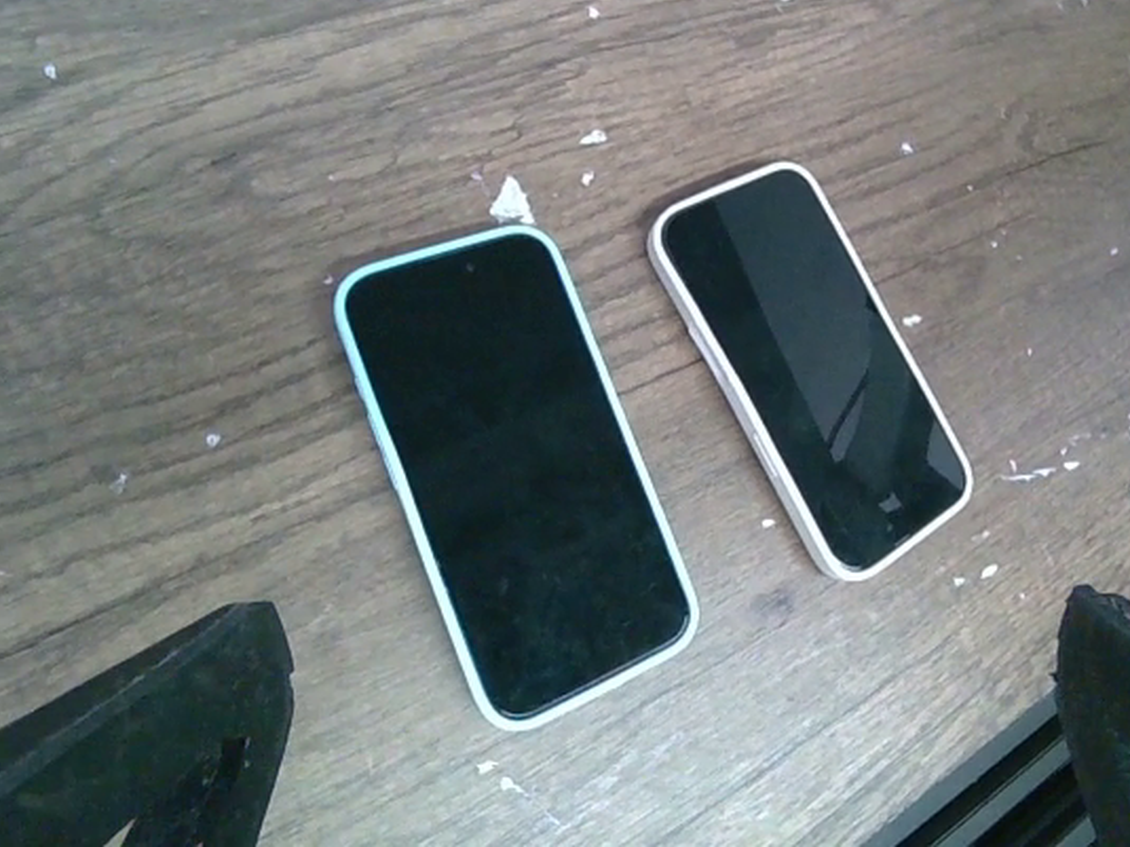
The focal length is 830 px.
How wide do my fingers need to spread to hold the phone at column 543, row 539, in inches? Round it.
Best guess: 3 in.
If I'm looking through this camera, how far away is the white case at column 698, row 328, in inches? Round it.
It's 12 in away.
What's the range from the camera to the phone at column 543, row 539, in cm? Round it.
Approximately 26 cm.
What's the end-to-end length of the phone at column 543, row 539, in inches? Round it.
Roughly 6 in at its longest.
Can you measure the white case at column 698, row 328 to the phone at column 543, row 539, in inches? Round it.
Roughly 4 in in a straight line.
